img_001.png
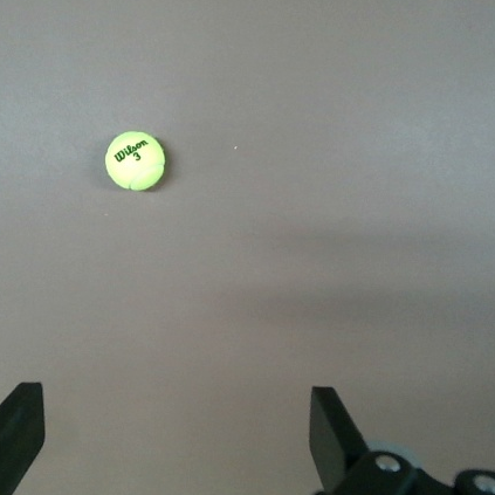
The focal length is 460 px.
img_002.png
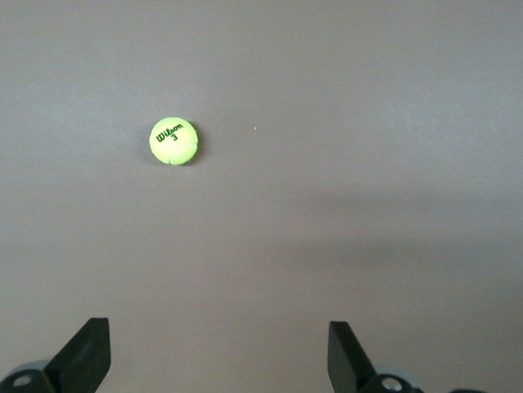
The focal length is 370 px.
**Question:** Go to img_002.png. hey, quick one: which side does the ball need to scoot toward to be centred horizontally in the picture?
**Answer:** Right

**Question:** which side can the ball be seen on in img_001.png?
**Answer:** Left

